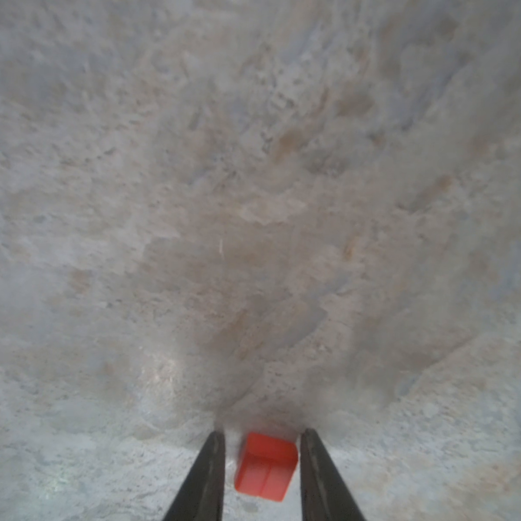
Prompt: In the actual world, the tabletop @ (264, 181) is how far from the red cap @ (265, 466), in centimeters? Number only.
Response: 7.8

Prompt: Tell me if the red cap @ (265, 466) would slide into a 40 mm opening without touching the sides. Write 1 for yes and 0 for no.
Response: 1

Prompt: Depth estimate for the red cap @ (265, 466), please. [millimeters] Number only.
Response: 90

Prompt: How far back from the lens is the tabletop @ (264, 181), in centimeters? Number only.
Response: 7.4

